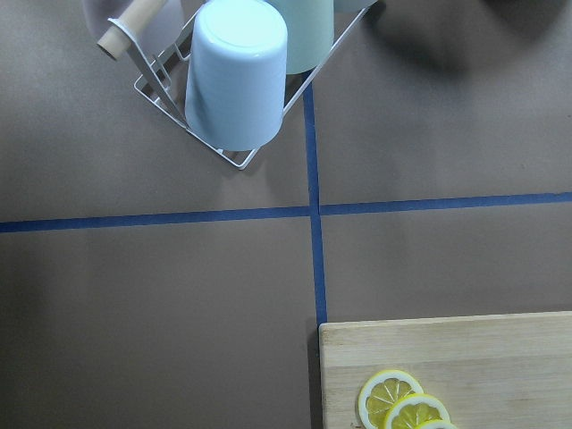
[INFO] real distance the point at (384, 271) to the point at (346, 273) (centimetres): 3.6
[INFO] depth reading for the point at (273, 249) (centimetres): 39.5
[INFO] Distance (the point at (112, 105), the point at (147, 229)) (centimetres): 12.8
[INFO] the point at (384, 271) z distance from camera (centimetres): 39.3
